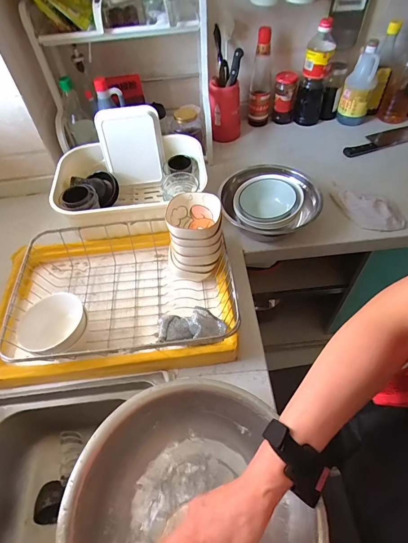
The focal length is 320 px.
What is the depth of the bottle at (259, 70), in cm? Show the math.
Edge pixels: (265, 25), (257, 126)
Real size: about 29.6 cm
Apparent size = sqrt((265 - 257)^2 + (126 - 25)^2) = 101 px
Depth = focal length * real size / apparent size = 320 * 29.6 / 101 = 93.8 cm
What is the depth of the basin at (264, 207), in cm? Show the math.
Edge pixels: (219, 198), (323, 198)
Real size: about 24.1 cm
Apparent size = 323 - 219 = 104 px
Depth = focal length * real size / apparent size = 320 * 24.1 / 104 = 74.2 cm
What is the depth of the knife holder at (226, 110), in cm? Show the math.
Edge pixels: (216, 77), (218, 142)
Real size: about 19.2 cm
Apparent size = sqrt((218 - 216)^2 + (142 - 77)^2) = 65 px
Depth = focal length * real size / apparent size = 320 * 19.2 / 65 = 94.5 cm
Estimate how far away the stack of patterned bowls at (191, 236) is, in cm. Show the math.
Edge pixels: (192, 192), (197, 281)
Real size: about 17.0 cm
Apparent size = sqrt((197 - 192)^2 + (281 - 192)^2) = 89 px
Depth = focal length * real size / apparent size = 320 * 17.0 / 89 = 61.1 cm
